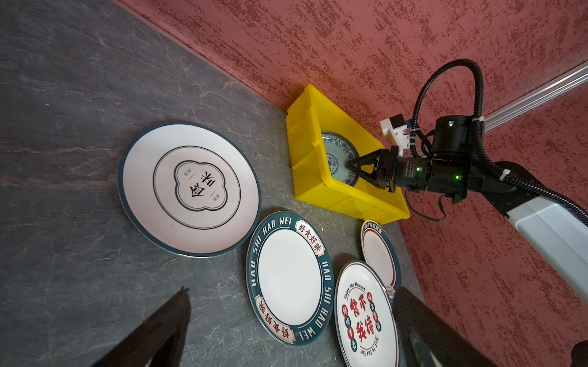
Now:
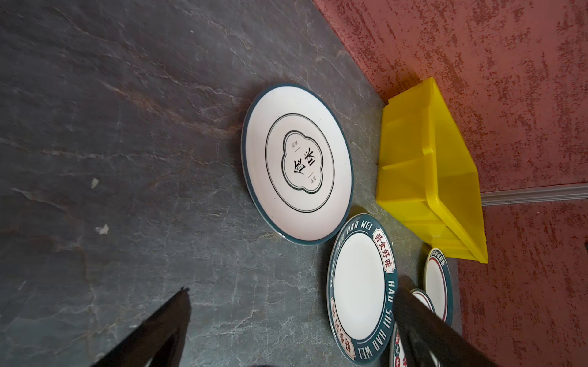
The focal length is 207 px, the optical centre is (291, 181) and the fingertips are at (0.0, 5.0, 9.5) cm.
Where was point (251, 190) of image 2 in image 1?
[138, 226]
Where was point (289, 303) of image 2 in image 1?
[212, 314]
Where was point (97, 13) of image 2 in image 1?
out of view
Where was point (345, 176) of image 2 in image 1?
[250, 185]
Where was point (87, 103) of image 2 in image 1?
out of view
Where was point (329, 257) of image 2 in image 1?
[246, 260]
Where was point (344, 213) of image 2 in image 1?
[255, 217]
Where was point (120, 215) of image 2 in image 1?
out of view
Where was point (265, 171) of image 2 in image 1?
[156, 204]
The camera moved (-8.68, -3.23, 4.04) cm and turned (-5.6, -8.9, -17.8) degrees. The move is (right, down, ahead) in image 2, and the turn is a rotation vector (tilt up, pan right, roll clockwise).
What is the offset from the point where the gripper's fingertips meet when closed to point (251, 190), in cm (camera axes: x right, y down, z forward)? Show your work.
Same point in image 1: (138, 226)
Lens distortion: small
Without the rotation = (138, 226) rotated by (5.6, 8.9, 17.8) degrees = (181, 163)
Parallax in x = 181 - 251 = -70 px
Pixels from centre = 181 - 291 = -110 px
Depth = (focal length × move right - pixels from centre × move ahead) / parallax = (207 × (-8.68) - (-110) × 4.04) / (-70) = (-1796.76 - (-444.4)) / (-70) = -1352.36 / (-70) = 19.3 cm
Right of the camera = (x - centre x) × depth / focal length = (251 - 291) × 19.3 / 207 = -3.7 cm
Down from the camera = (y - centre y) × depth / focal length = (190 - 181) × 19.3 / 207 = 0.8 cm
Offset = (right, down, depth) - fingertips = (-3.7, 0.8, 19.3) - (0.0, 5.0, 9.5) = (-3.7, -4.2, 9.8) cm
Between the fingers? no
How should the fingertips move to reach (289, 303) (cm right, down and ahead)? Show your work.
Same point in image 1: (212, 314)
Lens distortion: small
Without the rotation = (212, 314) rotated by (5.6, 8.9, 17.8) degrees = (220, 259)
Parallax in x = 220 - 289 = -69 px
Pixels from centre = 220 - 291 = -71 px
Depth = (focal length × move right - pixels from centre × move ahead) / parallax = (207 × (-8.68) - (-71) × 4.04) / (-69) = (-1796.76 - (-286.84)) / (-69) = -1509.92 / (-69) = 21.9 cm
Right of the camera ≈ -0.2 cm
Down from the camera ≈ 12.1 cm
Offset = (right, down, depth) - fingertips = (-0.2, 12.1, 21.9) - (0.0, 5.0, 9.5) = (-0.2, 7.1, 12.4) cm
Between the fingers? no
